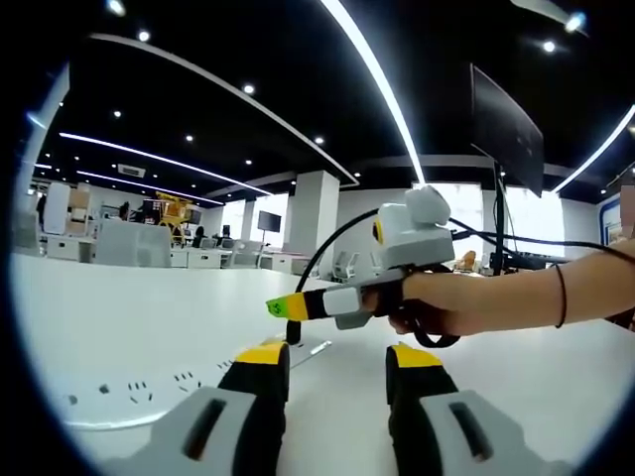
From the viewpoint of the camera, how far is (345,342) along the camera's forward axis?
0.794 feet

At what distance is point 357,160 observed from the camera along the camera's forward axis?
417.1 centimetres

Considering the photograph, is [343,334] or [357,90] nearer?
[343,334]

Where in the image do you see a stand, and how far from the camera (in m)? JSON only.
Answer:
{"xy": [499, 218], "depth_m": 0.581}

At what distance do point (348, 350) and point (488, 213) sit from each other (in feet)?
16.087

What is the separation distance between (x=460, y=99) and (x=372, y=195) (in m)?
3.536

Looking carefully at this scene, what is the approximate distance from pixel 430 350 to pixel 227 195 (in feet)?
22.588

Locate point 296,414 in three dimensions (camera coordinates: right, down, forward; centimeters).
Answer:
(-2.5, 11.4, 10.4)

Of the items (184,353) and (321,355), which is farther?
(321,355)

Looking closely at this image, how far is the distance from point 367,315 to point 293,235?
4.395 meters

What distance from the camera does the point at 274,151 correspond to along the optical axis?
3.921 meters

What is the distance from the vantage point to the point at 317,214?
4237 mm

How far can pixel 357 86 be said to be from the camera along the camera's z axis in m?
2.093

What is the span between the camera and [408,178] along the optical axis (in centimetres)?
453.3

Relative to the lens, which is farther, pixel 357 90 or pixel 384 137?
pixel 384 137

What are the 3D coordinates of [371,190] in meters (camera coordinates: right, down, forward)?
(0.997, -1.383, 5.287)

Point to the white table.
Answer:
(150, 317)

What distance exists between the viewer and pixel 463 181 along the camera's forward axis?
400.6cm

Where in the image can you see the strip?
(137, 386)

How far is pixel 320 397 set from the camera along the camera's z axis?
0.420ft

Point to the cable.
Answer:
(325, 242)
